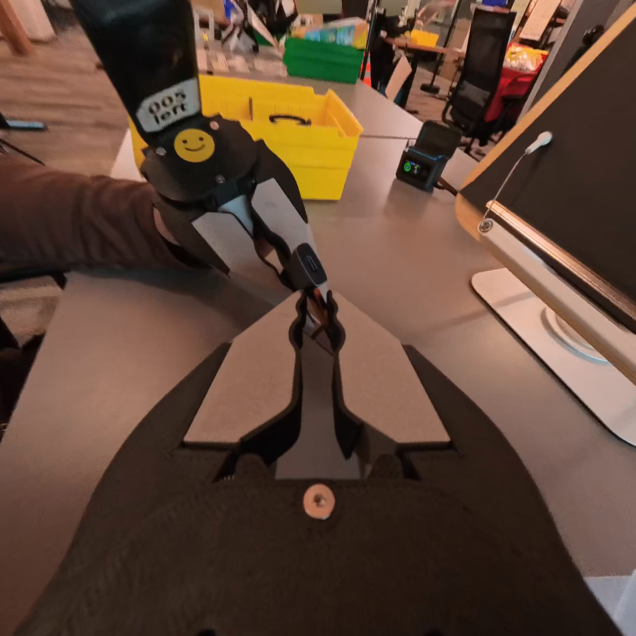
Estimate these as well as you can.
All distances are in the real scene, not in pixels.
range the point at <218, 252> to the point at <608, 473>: 34 cm
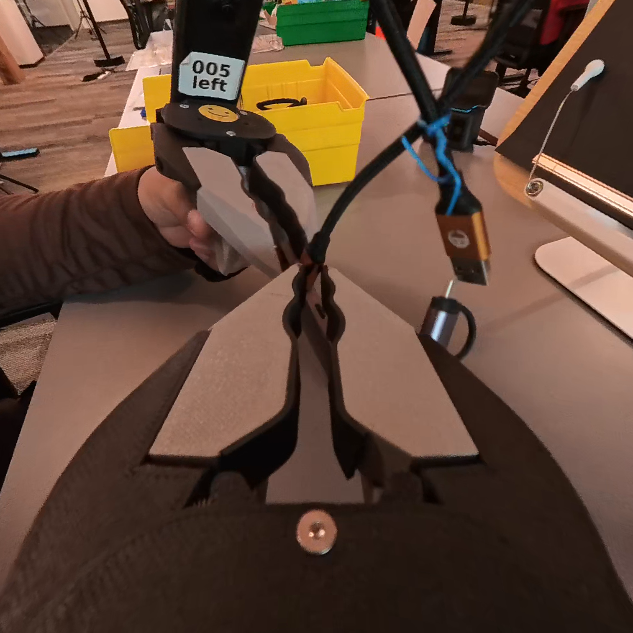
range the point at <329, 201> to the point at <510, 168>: 20 cm
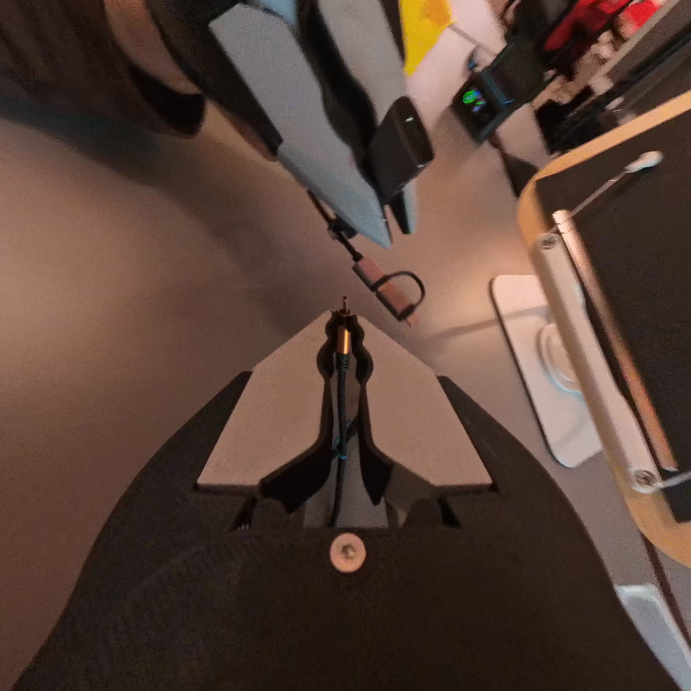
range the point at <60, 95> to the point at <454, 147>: 42 cm
